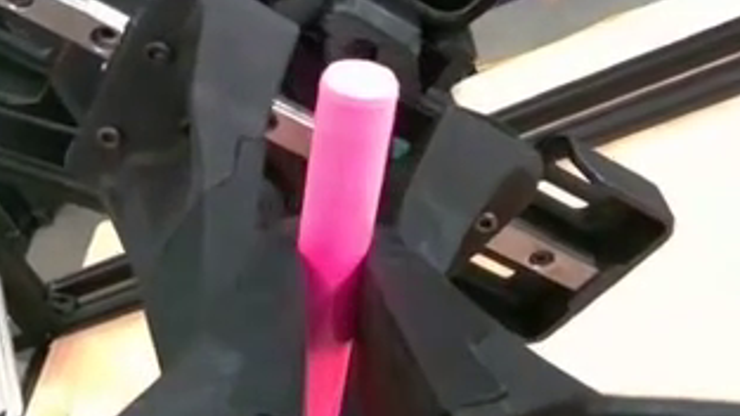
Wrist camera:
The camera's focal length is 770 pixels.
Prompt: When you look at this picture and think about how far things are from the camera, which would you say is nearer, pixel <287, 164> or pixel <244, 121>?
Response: Pixel <244, 121>

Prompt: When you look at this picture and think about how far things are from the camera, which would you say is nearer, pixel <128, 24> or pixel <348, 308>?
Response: Pixel <348, 308>

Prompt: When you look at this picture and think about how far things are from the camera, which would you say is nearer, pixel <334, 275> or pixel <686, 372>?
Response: Pixel <334, 275>

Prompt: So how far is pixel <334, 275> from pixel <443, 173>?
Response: 3.0 inches

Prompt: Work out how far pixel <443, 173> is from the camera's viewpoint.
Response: 6.5 inches

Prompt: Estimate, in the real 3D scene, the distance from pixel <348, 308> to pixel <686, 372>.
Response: 15.7 inches

